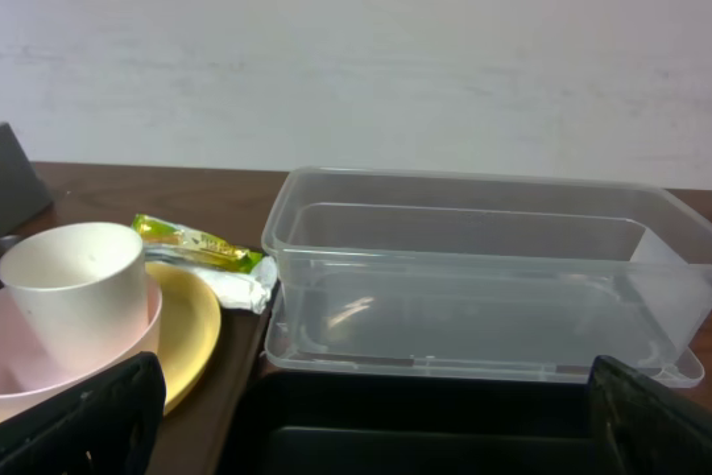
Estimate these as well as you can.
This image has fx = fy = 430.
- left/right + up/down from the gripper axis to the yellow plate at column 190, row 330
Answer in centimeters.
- 13.2 centimeters left; 12.2 centimeters down.
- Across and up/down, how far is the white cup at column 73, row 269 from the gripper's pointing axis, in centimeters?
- 19.5 centimeters left; 6.5 centimeters down.
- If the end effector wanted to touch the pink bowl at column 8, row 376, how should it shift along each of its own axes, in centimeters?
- 23.4 centimeters left; 12.6 centimeters down; 13.8 centimeters forward.
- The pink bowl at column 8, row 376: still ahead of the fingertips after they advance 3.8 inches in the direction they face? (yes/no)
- Yes.
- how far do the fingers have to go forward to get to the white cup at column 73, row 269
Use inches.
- 6.7 inches.
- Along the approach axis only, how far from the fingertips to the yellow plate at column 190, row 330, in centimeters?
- 18.3 centimeters.
